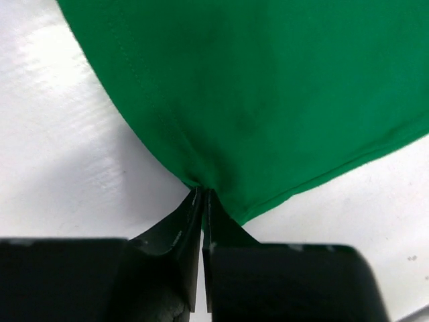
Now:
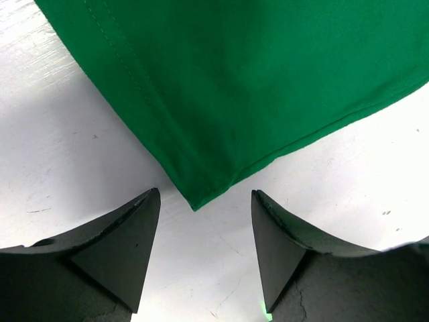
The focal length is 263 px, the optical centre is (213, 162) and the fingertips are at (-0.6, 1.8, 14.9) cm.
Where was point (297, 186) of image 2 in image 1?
[314, 224]
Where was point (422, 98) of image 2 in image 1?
out of view
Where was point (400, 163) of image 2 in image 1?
[421, 205]
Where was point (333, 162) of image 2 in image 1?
[350, 202]
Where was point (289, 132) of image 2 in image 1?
[304, 171]
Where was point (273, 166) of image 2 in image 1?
[289, 204]
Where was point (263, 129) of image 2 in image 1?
[279, 168]
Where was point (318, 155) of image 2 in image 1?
[334, 195]
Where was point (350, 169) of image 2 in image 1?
[368, 209]
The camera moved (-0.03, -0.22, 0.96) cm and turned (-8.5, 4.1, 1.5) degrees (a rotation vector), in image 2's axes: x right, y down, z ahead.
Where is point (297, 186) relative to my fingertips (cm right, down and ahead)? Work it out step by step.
Same point in image 1: (314, 224)
Lens distortion: small
With the camera's turn undone = (314, 224) rotated by (8.5, -4.1, -1.5) degrees = (292, 181)
Parallax in x = 292 − 297 = -5 px, too small to triangulate
Depth by eye ≈ 18.0 cm
Right of the camera = (x − centre x) × depth / focal length = (297 − 213) × 18.0 / 263 = 5.7 cm
Down from the camera = (y − centre y) × depth / focal length = (186 − 162) × 18.0 / 263 = 1.6 cm
Offset = (right, down, depth) − fingertips = (5.7, 1.6, 18.0) − (-0.6, 1.8, 14.9) = (6.3, -0.2, 3.1) cm
Between the fingers? no
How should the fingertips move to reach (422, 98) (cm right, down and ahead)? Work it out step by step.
Same point in image 1: out of view, so can't triangulate
Depth by eye ≈ 17.1 cm
Right of the camera ≈ 13.8 cm
Down from the camera ≈ -4.2 cm
Offset = (right, down, depth) − fingertips = (13.8, -4.2, 17.1) − (-0.6, 1.8, 14.9) = (14.4, -6.0, 2.2) cm
Between the fingers? no
